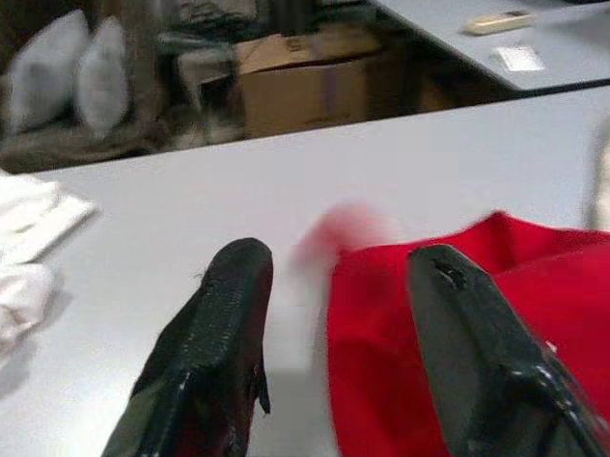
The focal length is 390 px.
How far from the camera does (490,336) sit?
6.1 cm

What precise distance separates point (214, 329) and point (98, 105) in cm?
112.6

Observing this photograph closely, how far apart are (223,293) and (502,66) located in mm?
675

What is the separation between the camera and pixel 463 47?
67.2 cm

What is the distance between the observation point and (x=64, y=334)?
0.30m

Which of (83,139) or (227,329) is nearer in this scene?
(227,329)

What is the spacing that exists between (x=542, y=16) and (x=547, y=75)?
1.010ft

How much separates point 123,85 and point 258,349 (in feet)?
3.63

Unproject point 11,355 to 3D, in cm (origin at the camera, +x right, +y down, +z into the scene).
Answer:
(-21.8, 9.4, 28.9)

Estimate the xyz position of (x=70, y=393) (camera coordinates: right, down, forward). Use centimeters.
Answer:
(-15.8, 11.2, 26.3)

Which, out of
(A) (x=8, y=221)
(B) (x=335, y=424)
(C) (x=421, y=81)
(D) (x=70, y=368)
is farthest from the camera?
(C) (x=421, y=81)

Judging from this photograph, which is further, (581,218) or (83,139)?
(83,139)

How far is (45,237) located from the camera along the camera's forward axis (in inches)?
14.83

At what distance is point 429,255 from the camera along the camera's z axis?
0.282 ft

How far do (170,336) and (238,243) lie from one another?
1.37 inches

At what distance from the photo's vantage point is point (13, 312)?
0.30 m

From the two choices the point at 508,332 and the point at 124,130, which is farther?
the point at 124,130

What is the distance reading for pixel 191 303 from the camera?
0.230 ft

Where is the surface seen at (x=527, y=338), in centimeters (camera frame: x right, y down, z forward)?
(3.5, 1.7, 6.1)

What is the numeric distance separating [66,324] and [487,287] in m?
0.33

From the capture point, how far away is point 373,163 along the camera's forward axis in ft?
1.44

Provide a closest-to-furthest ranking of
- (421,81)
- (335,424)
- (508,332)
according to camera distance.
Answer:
(508,332)
(335,424)
(421,81)

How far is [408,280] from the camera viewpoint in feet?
0.33
